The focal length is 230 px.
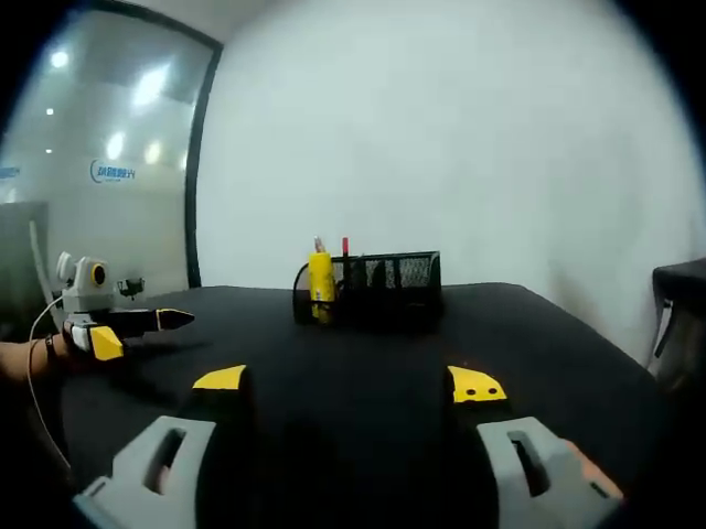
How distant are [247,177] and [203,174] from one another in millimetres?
339

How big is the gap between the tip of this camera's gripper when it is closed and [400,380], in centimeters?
7.2

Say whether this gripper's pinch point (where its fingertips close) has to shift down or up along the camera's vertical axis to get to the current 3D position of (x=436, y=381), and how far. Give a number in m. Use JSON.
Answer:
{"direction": "down", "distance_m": 0.042}

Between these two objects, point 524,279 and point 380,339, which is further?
point 524,279

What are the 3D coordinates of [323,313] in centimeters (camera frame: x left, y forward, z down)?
(4.2, 36.6, 7.9)

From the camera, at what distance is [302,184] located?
0.692m

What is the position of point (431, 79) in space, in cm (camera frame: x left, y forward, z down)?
(-24.2, 50.5, -54.6)

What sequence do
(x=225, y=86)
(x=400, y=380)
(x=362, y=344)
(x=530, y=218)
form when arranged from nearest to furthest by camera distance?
1. (x=400, y=380)
2. (x=362, y=344)
3. (x=530, y=218)
4. (x=225, y=86)

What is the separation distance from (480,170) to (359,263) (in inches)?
16.20

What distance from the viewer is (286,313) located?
0.437 m

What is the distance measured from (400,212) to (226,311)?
1.616ft

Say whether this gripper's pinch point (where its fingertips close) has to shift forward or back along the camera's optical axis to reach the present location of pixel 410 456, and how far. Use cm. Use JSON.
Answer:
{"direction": "back", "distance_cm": 3.6}

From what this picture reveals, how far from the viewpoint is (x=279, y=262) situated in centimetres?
75.2

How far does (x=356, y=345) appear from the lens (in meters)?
0.270

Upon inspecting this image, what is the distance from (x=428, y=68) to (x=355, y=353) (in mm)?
777

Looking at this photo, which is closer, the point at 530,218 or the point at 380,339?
the point at 380,339

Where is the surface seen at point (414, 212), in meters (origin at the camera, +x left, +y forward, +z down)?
(-0.165, 0.582, -0.134)

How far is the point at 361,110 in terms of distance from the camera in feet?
1.964

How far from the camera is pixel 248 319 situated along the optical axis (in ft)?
1.334

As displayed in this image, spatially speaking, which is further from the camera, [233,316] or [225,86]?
[225,86]

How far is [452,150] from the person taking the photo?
1.713 ft

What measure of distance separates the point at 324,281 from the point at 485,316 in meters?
0.256

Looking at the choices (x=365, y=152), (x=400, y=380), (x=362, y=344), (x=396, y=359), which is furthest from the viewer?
(x=365, y=152)

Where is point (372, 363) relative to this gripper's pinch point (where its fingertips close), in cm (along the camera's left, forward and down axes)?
(-1.0, 8.9, 4.3)

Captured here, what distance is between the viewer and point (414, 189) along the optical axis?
0.575 meters

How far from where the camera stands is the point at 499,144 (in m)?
0.468

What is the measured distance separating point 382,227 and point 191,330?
1.671 ft
